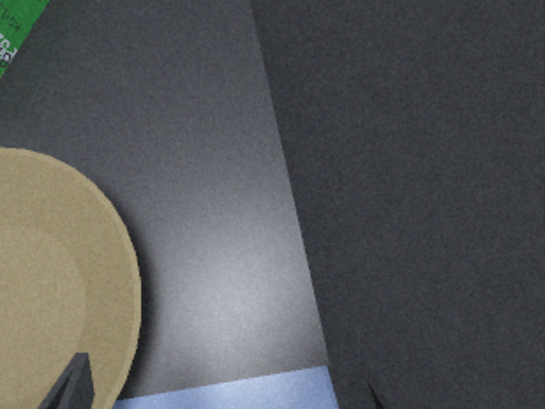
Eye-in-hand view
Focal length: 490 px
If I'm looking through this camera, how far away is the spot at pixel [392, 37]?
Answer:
It's 44.6 in away.
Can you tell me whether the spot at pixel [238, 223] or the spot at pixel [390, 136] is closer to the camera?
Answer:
The spot at pixel [238, 223], it seems.
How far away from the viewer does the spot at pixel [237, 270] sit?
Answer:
Around 8.5 in.
